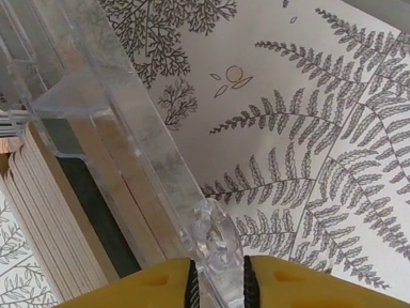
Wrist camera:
**Hey, which is nearer the camera, the surface at 241,240 or the surface at 145,300?**
the surface at 145,300

**If I'm looking through this camera, how far away is the surface at 305,3 (inches)?**
6.5 in

**i need the depth for the surface at 398,199
Report lengths in inches.**
6.6 in

**Camera distance of the surface at 284,76 (inches)?**
6.8 in

**Find the depth of the surface at 243,205. Report lengths in inches.**
7.4 in

**Estimate how far from the lens the surface at 176,87 is. Report lengths in inches.**
7.4 in

